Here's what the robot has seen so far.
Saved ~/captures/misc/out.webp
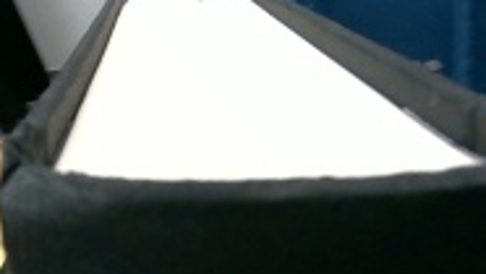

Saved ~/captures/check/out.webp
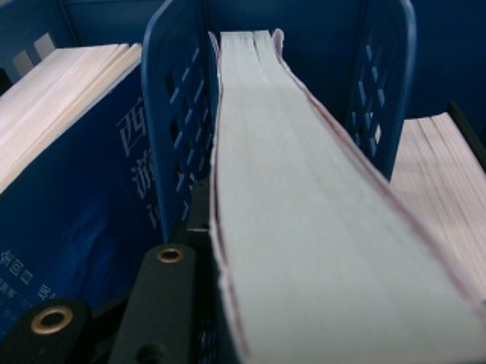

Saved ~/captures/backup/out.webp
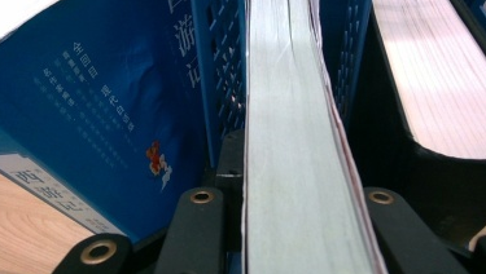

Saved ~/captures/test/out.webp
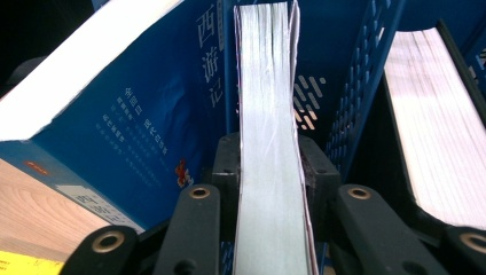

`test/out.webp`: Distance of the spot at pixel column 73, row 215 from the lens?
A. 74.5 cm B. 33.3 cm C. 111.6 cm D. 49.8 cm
B.
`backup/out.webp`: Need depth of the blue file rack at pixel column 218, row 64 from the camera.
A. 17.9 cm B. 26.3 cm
A.
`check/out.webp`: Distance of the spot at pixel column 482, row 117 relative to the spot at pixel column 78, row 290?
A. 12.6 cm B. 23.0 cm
B.
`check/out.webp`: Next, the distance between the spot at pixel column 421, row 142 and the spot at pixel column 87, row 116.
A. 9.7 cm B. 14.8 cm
B.
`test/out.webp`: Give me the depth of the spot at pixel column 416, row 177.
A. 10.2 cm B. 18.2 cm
A.
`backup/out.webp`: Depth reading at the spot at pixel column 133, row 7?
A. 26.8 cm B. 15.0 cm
B.
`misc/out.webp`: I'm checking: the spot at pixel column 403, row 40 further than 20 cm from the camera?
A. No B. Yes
B.
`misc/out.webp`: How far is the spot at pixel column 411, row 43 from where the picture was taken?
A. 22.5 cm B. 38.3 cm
B.
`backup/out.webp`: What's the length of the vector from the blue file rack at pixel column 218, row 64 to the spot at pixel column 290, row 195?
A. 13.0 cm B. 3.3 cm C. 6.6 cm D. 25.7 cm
A.
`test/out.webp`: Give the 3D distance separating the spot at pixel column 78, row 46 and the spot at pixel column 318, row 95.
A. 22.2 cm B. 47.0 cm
A.
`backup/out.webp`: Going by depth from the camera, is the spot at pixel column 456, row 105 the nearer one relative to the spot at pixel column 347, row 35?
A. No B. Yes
B.
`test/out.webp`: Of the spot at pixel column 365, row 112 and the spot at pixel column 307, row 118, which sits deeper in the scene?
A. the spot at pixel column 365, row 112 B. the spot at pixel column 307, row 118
B.
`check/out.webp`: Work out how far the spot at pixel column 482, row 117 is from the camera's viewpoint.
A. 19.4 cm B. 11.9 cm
A.
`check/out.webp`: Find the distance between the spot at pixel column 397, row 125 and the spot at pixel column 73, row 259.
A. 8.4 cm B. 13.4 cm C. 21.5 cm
B.
